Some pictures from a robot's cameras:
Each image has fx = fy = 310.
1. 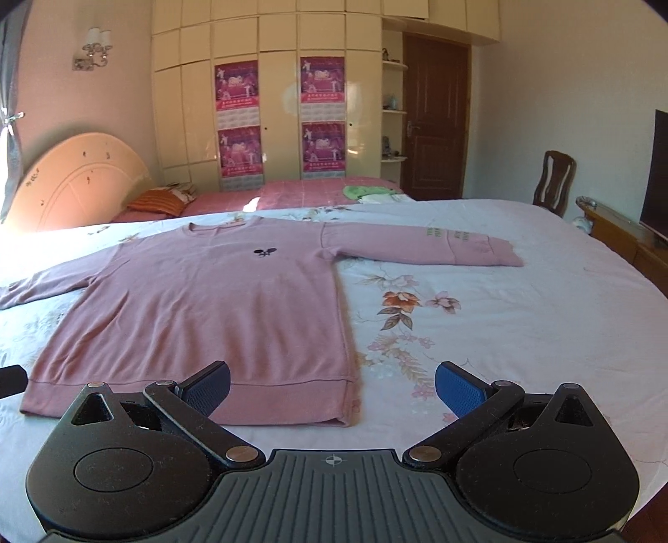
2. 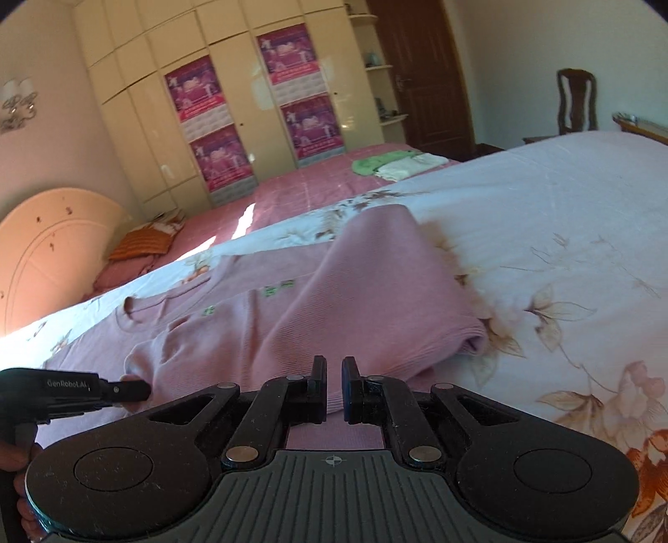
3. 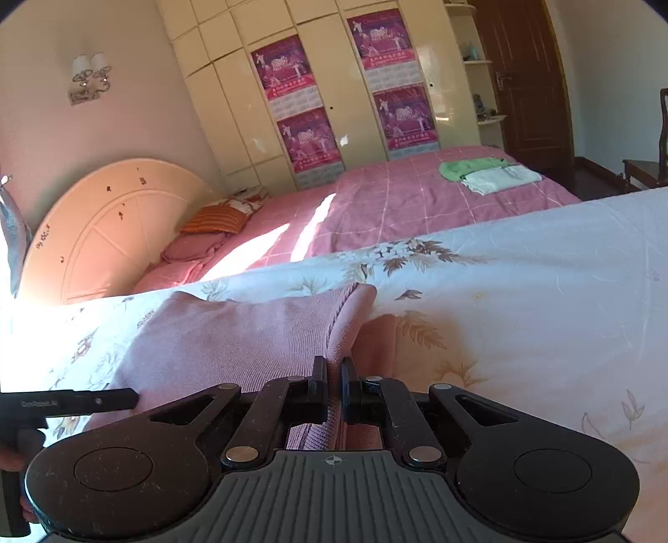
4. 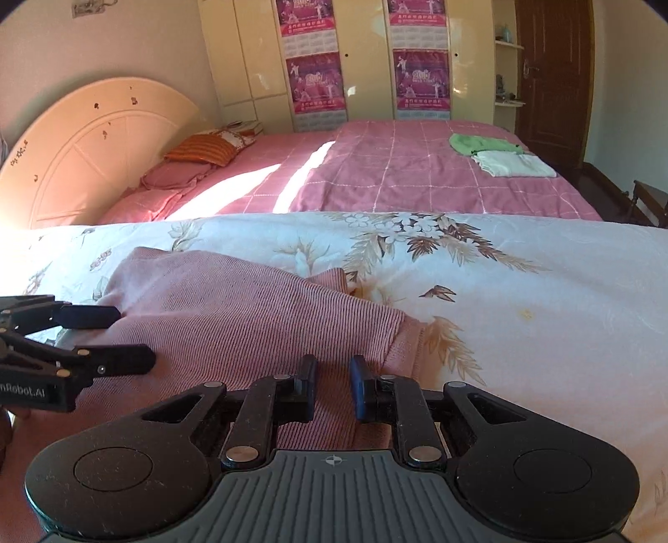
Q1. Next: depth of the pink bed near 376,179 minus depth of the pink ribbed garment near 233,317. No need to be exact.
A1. Around 0.7 meters deeper.

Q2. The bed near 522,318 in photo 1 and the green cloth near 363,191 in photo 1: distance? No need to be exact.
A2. approx 1.5 meters

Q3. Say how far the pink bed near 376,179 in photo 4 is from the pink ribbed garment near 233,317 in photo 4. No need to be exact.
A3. They're about 0.8 meters apart.

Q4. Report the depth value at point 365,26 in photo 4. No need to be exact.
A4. Roughly 1.5 meters.

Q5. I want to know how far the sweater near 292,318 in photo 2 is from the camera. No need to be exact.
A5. 0.2 meters.

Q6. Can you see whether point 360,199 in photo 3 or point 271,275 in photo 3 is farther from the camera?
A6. Point 360,199 in photo 3 is farther.

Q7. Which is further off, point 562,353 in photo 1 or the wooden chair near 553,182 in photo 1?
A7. The wooden chair near 553,182 in photo 1 lies farther out.

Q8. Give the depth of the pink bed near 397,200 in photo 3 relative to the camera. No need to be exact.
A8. Approximately 1.1 meters.

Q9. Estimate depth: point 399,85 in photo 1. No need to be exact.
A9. Its depth is about 2.6 meters.

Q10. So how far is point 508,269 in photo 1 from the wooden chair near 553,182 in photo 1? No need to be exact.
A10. 2.3 meters or so.

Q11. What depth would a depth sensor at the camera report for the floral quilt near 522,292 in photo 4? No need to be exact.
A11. It's about 0.2 meters away.

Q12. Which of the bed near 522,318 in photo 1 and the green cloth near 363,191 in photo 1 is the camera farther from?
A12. The green cloth, it's more distant.

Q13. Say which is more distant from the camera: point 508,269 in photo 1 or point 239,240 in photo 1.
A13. point 239,240 in photo 1

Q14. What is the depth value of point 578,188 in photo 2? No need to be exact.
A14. The camera is 0.3 meters from point 578,188 in photo 2.

